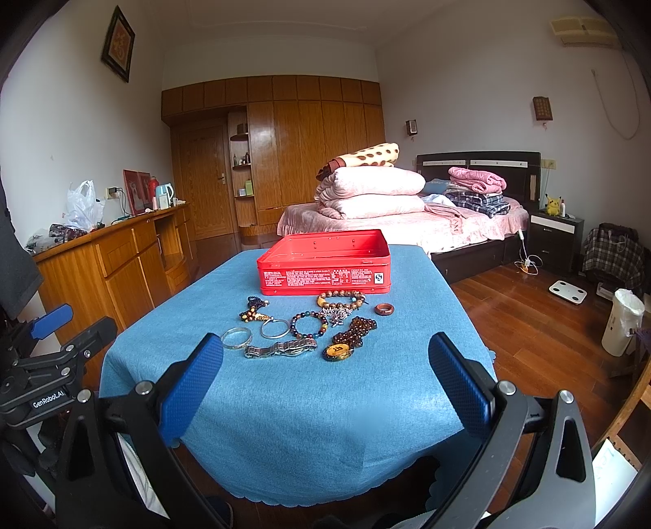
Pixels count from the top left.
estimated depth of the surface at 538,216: 59 in
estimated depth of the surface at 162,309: 17 in
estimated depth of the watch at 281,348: 12 in
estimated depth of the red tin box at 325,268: 17 in
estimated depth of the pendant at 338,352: 11 in
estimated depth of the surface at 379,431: 8 in
